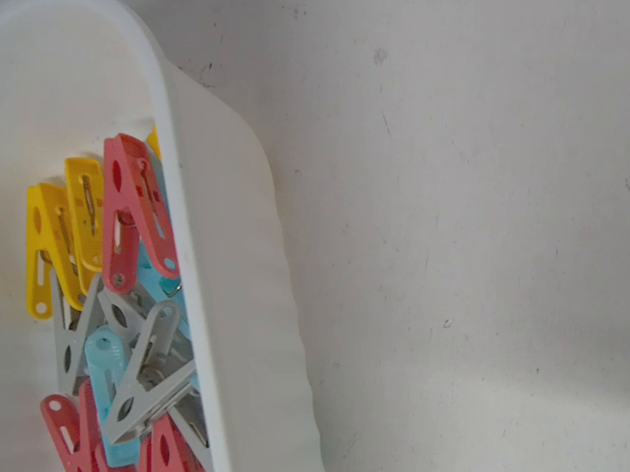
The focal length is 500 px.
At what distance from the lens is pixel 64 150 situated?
0.791 ft

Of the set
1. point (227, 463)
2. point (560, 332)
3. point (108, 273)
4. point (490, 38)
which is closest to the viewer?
point (227, 463)

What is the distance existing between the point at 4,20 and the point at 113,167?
5.0cm

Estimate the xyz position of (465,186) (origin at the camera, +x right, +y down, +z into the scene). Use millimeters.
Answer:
(53, -15, 168)

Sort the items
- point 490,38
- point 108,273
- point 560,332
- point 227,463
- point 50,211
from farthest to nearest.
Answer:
1. point 50,211
2. point 108,273
3. point 490,38
4. point 560,332
5. point 227,463

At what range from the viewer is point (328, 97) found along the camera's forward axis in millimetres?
196

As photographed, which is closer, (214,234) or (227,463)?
(227,463)

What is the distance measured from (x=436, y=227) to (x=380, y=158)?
3.2 centimetres

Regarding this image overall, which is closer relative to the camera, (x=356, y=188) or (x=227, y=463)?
(x=227, y=463)

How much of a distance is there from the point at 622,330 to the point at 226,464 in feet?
0.40

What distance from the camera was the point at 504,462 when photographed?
5.92 inches

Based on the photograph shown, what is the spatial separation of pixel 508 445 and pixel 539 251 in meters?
0.06

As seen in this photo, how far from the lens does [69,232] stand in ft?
0.78

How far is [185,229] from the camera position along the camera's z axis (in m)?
0.14

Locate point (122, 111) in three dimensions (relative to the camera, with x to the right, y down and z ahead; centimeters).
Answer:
(-7.4, -4.4, 22.4)

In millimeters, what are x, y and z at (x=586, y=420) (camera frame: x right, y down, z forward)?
(87, 54, 141)

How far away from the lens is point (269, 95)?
207 mm

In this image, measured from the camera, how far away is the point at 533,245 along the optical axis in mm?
155

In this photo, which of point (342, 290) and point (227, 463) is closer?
point (227, 463)

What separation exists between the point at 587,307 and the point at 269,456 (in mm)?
108

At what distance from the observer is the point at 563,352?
147 millimetres

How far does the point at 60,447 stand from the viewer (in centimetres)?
22.4
